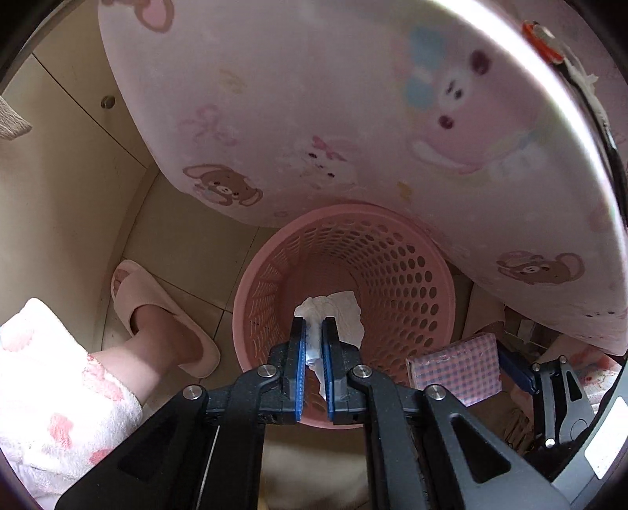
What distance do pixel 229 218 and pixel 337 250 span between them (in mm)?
207

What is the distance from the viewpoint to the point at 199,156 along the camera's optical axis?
0.491 ft

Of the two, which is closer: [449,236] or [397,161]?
[397,161]

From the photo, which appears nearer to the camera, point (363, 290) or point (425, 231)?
point (425, 231)

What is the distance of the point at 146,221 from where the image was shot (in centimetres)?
40.0

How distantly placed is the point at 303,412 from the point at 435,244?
237 millimetres

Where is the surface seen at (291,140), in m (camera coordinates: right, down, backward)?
(-0.013, -0.075, -0.136)

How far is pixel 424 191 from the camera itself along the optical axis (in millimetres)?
121

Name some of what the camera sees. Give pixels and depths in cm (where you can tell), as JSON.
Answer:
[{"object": "beige cabinet", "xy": [58, 149]}, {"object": "crumpled white tissue", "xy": [337, 310], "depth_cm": 15.0}, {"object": "bear-print cover", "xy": [353, 99], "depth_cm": 6.9}, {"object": "pink perforated waste basket", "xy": [392, 251], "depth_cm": 30.6}, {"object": "pink slipper", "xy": [140, 291], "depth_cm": 33.9}]

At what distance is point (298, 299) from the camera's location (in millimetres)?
423

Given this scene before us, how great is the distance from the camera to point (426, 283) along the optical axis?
11.07 inches

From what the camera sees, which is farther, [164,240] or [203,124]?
[164,240]

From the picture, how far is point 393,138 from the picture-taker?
0.283 ft

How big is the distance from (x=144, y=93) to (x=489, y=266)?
270 millimetres

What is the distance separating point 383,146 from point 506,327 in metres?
0.650

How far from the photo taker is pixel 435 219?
0.501ft

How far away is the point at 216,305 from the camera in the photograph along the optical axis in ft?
1.372

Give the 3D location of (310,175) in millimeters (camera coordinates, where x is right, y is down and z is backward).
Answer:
(-1, -72, -192)
